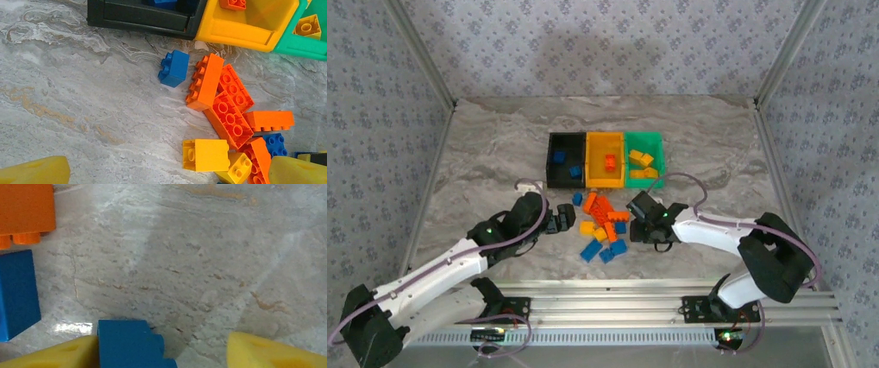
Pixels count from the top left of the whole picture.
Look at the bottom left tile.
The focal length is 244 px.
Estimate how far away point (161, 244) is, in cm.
9.4
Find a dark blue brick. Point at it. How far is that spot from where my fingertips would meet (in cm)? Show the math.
Where the fingertips would meet: at (165, 345), depth ≈ 9.3 cm
Dark blue brick: at (131, 366), depth ≈ 7.1 cm
Ahead = object depth − fingertip depth = 7.1 − 9.3 = -2.2 cm
Right of the fingertips ≈ -1.0 cm
Down from the fingertips ≈ -0.2 cm
Total distance = √(ahead² + right² + down²) = √((-2.2)² + (-1.0)² + (-0.2)²) = 2.4 cm
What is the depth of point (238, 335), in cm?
8.6
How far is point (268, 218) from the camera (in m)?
0.088
